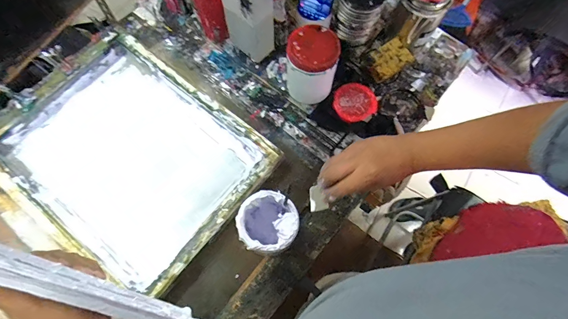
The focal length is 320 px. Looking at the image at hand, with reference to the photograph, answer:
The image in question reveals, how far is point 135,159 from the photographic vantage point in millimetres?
729

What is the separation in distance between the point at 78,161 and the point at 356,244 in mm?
1116

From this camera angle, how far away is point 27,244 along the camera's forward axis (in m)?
0.654

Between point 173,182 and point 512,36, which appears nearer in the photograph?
point 173,182

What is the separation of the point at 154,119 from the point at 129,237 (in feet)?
0.896

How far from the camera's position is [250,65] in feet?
2.510

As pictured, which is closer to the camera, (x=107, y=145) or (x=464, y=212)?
(x=107, y=145)

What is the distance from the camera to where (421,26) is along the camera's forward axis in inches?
27.22

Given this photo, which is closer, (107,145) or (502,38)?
(107,145)

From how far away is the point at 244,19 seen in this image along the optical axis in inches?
25.53

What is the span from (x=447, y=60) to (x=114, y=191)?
33.61 inches

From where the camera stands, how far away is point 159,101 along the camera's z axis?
0.758m

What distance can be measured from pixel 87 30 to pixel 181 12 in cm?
94.3

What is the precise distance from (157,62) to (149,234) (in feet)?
1.273

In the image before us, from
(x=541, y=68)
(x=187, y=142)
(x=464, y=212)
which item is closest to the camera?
(x=187, y=142)

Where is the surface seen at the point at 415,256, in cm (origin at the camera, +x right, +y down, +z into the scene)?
(35.6, 26.2, 86.0)

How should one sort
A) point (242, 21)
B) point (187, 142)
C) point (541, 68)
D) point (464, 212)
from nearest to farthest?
1. point (242, 21)
2. point (187, 142)
3. point (464, 212)
4. point (541, 68)

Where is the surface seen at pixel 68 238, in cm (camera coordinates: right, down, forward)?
(-41.2, 15.1, 60.9)

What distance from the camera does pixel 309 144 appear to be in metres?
0.714

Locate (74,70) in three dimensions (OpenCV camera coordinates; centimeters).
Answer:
(-48.5, -20.7, 73.3)

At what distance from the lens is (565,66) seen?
150.0 centimetres

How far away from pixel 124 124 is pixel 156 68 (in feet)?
0.514

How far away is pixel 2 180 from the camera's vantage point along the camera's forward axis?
64.0 centimetres
